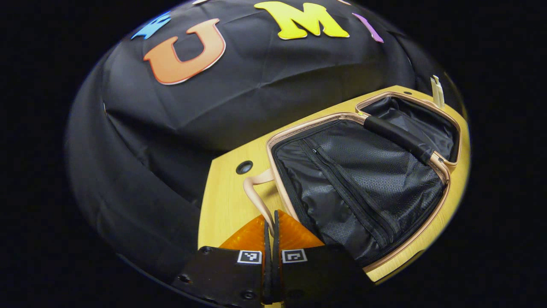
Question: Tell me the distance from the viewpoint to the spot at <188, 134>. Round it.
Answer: 15in.

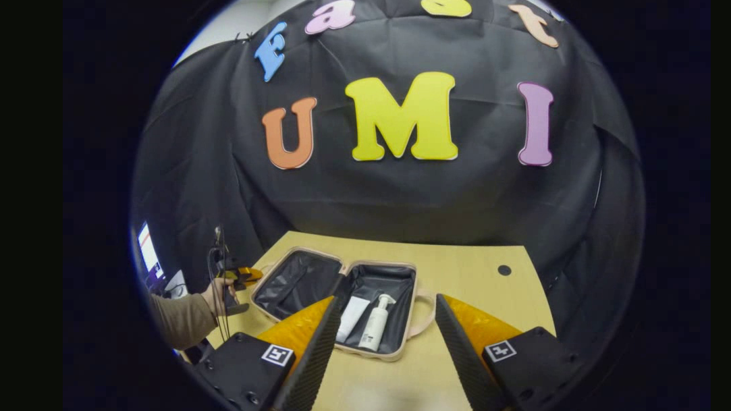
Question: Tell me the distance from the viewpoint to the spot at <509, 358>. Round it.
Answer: 2in.

